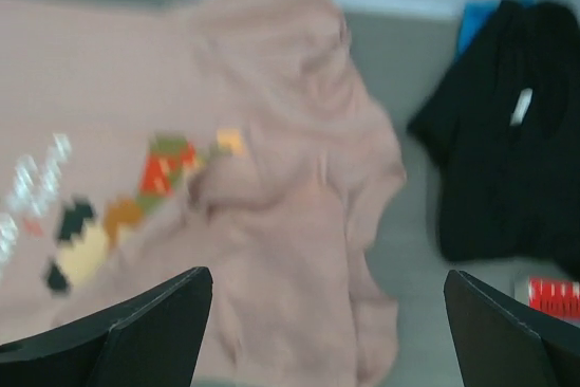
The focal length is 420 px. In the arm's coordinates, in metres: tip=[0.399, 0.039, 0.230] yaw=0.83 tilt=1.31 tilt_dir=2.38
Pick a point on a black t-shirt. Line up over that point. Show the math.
Black t-shirt: pixel (554, 168)
Going straight down, the gripper lands at: (310, 355)
Error right in the picture ~ 0.212 m
Error up in the picture ~ 0.160 m
Picture right, in the arm's axes = (cos(yaw), sin(yaw)) = (cos(0.83), sin(0.83)) = (0.675, 0.738)
Picture up, in the arm's axes = (-sin(yaw), cos(yaw)) = (-0.738, 0.675)
Move = error right * picture right + error up * picture up = 0.212 * (0.675, 0.738) + 0.160 * (-0.738, 0.675) = (0.025, 0.264) m
Target = tip + move = (0.399, 0.039) + (0.025, 0.264) = (0.424, 0.303) m
Length of the move = sqrt(0.025**2 + 0.264**2) = 0.265 m
Lined up to begin with (within 0.02 m)? 0.265 >= 0.02, so no
